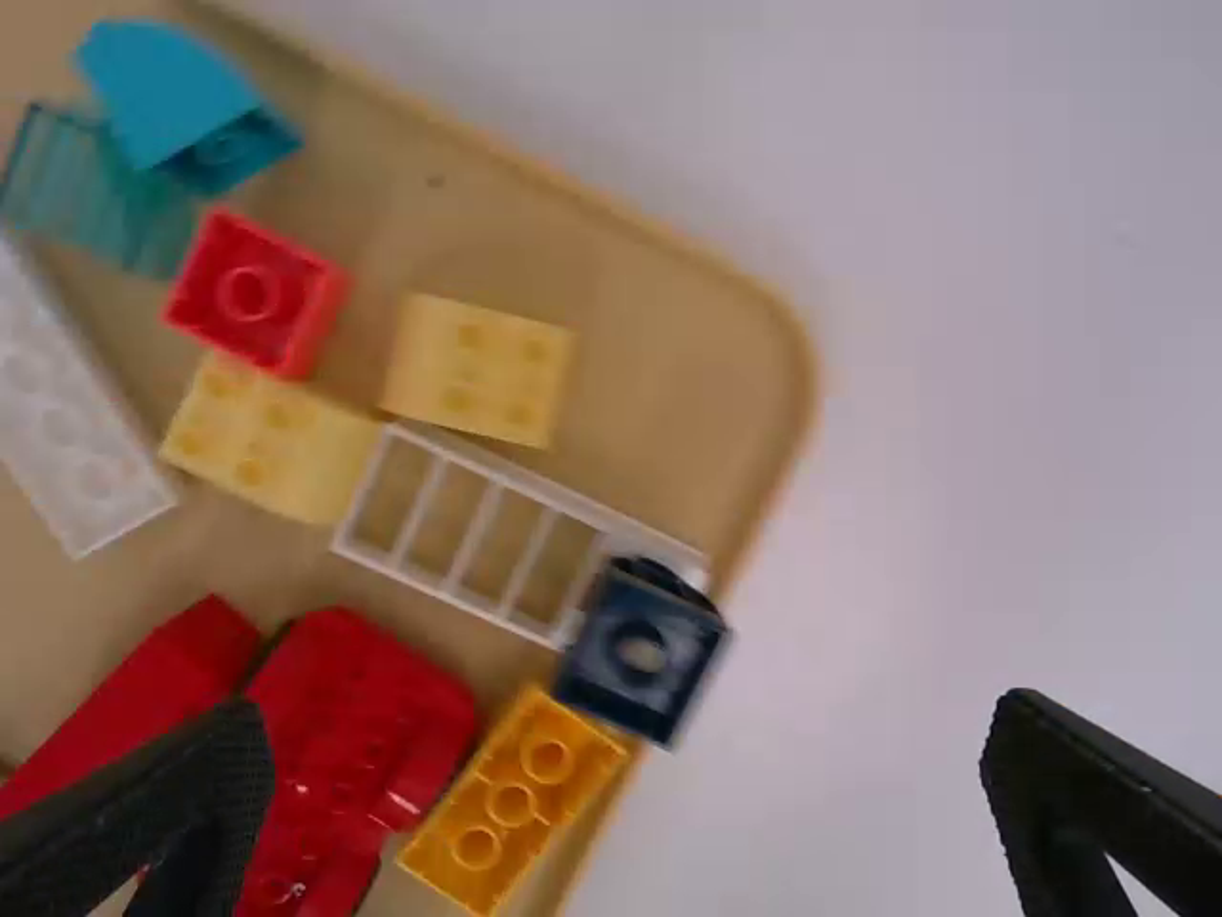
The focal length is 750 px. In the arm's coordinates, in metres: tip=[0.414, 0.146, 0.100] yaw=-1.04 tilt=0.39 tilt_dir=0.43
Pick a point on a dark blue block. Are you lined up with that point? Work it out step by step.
Dark blue block: at (642, 650)
Going straight down, the gripper lands at: (616, 589)
Gap right in the image ≈ 0.006 m
Gap up in the image ≈ -0.015 m
Image right, in the arm's axes = (cos(yaw), sin(yaw)) = (cos(-1.04), sin(-1.04)) = (0.506, -0.862)
Image up, in the arm's axes = (-sin(yaw), cos(yaw)) = (0.862, 0.506)
Move = gap right · image right + gap up · image up = 0.006 · (0.506, -0.862) + (-0.015) · (0.862, 0.506) = (-0.010, -0.013) m
Goal = tip + move = (0.414, 0.146) + (-0.010, -0.013) = (0.404, 0.133) m
Distance to move = √((-0.010)² + (-0.013)²) = 0.016 m
Lined up (within 0.02 m)? 0.016 < 0.02, so yes
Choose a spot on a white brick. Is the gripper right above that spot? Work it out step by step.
White brick: at (73, 402)
Going straight down, the gripper lands at: (616, 589)
Gap right in the image ≈ -0.145 m
Gap up in the image ≈ 0.046 m
Image right, in the arm's axes = (cos(yaw), sin(yaw)) = (cos(-1.04), sin(-1.04)) = (0.506, -0.862)
Image up, in the arm's axes = (-sin(yaw), cos(yaw)) = (0.862, 0.506)
Move = gap right · image right + gap up · image up = -0.145 · (0.506, -0.862) + 0.046 · (0.862, 0.506) = (-0.034, 0.148) m
Goal = tip + move = (0.414, 0.146) + (-0.034, 0.148) = (0.380, 0.294) m
Distance to move = √((-0.034)² + 0.148²) = 0.152 m
Lined up (within 0.02 m)? 0.152 ≥ 0.02, so no
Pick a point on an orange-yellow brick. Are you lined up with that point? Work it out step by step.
Orange-yellow brick: at (510, 799)
Going straight down, the gripper lands at: (616, 589)
Gap right in the image ≈ -0.029 m
Gap up in the image ≈ -0.065 m
Image right, in the arm's axes = (cos(yaw), sin(yaw)) = (cos(-1.04), sin(-1.04)) = (0.506, -0.862)
Image up, in the arm's axes = (-sin(yaw), cos(yaw)) = (0.862, 0.506)
Move = gap right · image right + gap up · image up = -0.029 · (0.506, -0.862) + (-0.065) · (0.862, 0.506) = (-0.071, -0.008) m
Goal = tip + move = (0.414, 0.146) + (-0.071, -0.008) = (0.343, 0.138) m
Distance to move = √((-0.071)² + (-0.008)²) = 0.071 m
Lined up (within 0.02 m)? 0.071 ≥ 0.02, so no
